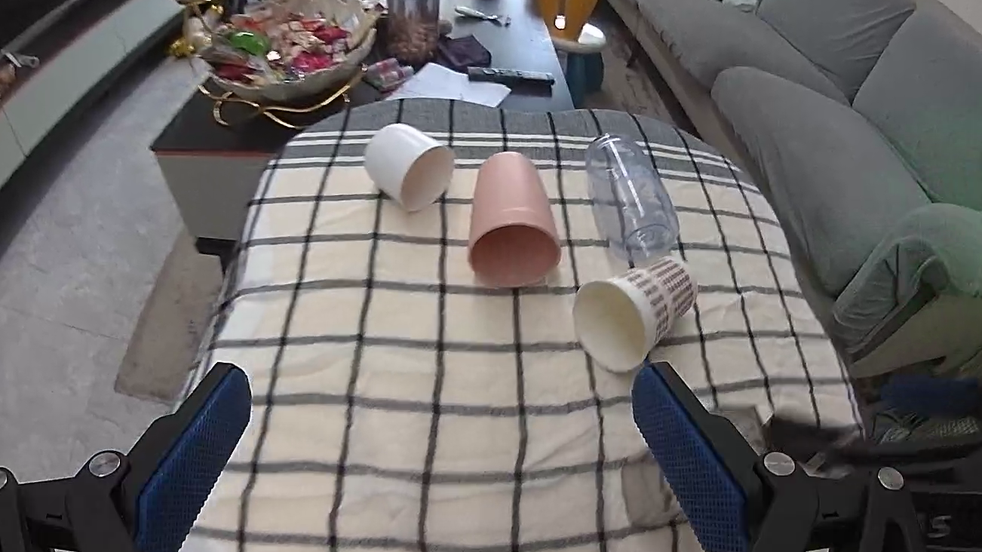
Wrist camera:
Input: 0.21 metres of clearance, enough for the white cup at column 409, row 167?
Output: Yes.
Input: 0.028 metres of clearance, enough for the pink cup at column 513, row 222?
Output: No.
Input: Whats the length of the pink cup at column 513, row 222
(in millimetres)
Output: 122 millimetres.
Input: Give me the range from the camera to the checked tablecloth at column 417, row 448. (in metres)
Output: I'd say 0.294 metres.
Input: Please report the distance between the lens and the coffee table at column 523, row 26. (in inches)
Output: Approximately 40.4 inches.
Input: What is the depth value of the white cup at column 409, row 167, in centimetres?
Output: Maybe 39.8 centimetres.
